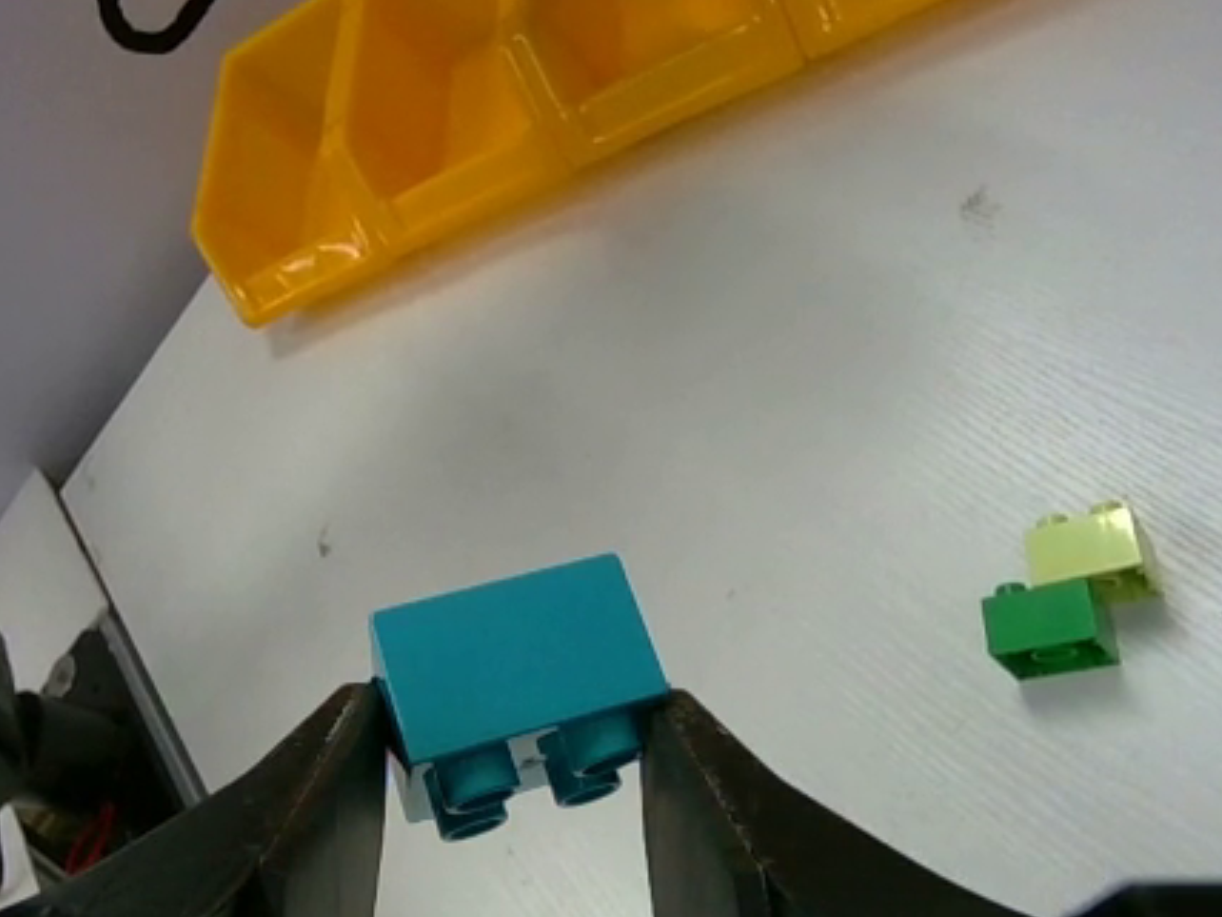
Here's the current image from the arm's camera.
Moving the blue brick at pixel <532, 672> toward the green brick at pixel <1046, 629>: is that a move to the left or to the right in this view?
right

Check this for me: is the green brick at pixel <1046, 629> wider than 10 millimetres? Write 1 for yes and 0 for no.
1

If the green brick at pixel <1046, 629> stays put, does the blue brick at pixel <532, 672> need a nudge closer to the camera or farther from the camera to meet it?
farther

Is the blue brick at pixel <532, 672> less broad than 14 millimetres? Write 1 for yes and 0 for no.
0

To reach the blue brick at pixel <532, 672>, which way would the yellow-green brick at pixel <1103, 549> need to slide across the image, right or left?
left

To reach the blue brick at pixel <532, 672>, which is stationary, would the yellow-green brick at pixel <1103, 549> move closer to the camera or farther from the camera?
closer

